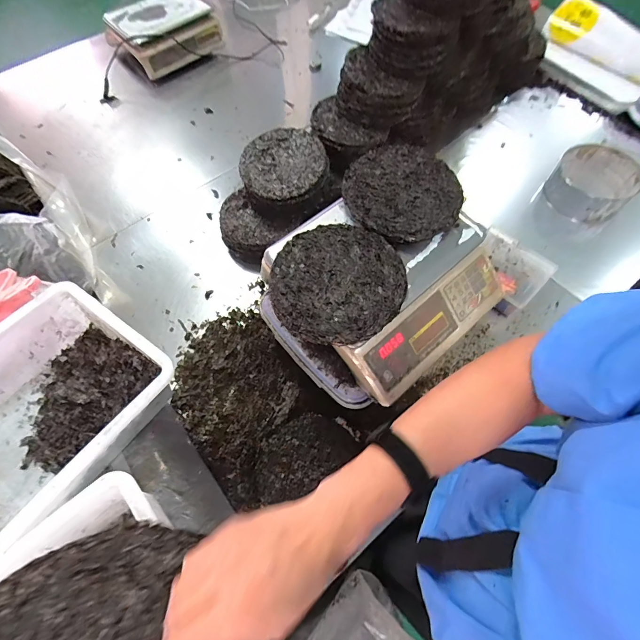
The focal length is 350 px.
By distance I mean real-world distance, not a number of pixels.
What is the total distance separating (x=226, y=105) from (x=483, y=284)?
108.2 centimetres

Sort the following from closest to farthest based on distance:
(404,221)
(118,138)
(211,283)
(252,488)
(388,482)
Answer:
1. (388,482)
2. (404,221)
3. (252,488)
4. (211,283)
5. (118,138)

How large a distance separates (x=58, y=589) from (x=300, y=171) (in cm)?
80.0

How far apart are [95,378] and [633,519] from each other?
68.4 centimetres

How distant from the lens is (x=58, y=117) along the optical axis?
1.206 m

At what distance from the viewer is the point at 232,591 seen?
0.737ft

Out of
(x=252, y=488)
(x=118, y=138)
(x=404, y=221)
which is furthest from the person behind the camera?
(x=118, y=138)

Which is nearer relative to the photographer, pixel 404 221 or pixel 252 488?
pixel 404 221

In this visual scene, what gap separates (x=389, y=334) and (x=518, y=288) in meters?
0.432

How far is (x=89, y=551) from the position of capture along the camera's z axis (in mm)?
311

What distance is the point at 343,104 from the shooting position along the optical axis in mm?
901

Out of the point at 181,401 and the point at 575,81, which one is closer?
the point at 181,401

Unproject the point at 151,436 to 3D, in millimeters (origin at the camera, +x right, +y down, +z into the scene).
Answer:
(-283, 196, 590)

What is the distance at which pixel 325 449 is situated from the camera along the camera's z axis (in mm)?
699

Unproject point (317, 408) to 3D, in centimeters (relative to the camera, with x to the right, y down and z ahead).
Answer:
(-0.5, 19.2, 76.2)

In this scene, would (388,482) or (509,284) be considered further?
(509,284)

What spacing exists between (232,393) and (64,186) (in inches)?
30.56

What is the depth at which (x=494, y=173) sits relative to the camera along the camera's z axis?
1.272 metres

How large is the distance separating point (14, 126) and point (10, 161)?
0.352 m

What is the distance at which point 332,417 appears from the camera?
0.762 m

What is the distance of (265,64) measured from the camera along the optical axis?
4.259ft

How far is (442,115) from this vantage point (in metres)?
1.036

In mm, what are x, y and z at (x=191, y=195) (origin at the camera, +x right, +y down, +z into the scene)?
(-382, -372, 1047)
